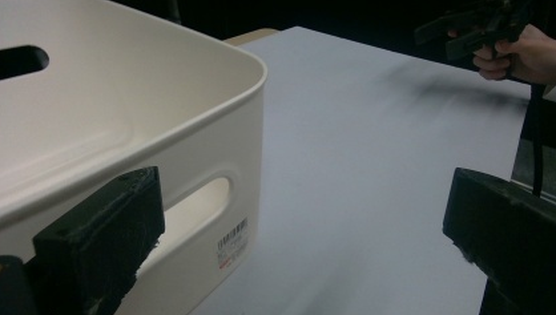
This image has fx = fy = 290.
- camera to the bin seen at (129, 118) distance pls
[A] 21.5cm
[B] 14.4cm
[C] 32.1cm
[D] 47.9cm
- [C]
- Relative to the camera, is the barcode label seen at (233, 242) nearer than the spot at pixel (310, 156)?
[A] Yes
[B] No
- [A]
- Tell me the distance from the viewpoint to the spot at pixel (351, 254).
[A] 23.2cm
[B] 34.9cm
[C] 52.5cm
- [A]
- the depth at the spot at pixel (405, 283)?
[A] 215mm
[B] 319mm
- [A]
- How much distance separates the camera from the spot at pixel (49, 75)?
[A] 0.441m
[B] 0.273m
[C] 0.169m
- [B]
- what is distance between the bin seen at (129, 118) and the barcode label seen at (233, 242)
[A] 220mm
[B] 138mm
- [A]
